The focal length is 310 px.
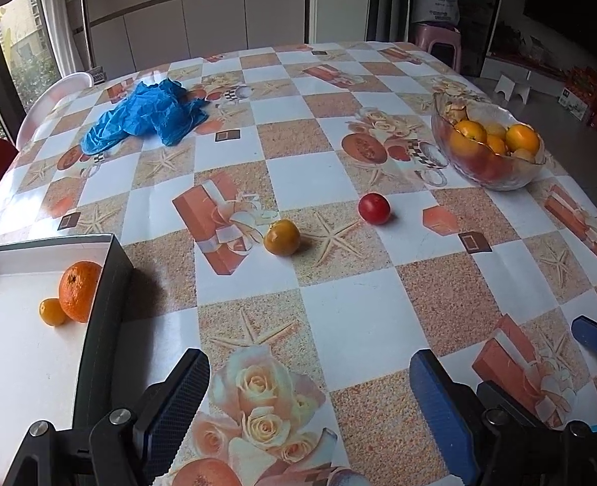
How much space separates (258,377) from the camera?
15.5 centimetres

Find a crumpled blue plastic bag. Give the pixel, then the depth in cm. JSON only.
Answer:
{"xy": [144, 116], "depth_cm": 28.3}

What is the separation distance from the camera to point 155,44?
1.19m

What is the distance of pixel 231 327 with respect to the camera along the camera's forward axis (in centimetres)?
17.4

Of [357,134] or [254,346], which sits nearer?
[254,346]

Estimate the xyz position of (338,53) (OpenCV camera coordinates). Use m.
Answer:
(0.068, -0.340, 0.482)

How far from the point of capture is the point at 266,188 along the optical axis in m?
0.25

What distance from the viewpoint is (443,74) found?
1.431 feet

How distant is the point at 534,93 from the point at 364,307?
309.2 cm

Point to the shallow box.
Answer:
(28, 248)

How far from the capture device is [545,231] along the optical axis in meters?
0.22

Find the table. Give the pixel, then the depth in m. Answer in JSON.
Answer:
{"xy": [357, 309], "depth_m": 0.181}

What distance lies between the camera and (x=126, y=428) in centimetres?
6.3

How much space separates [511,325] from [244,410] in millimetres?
177

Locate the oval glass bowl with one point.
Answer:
(488,167)

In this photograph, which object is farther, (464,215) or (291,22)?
(291,22)

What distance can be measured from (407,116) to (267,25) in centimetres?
134.5

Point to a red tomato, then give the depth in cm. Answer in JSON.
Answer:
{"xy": [374, 208], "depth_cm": 21.2}

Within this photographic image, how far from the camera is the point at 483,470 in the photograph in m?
0.05

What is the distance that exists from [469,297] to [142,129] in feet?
1.15

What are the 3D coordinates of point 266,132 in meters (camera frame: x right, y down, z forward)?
(-0.033, -0.113, 0.303)

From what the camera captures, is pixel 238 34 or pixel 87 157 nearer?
pixel 87 157
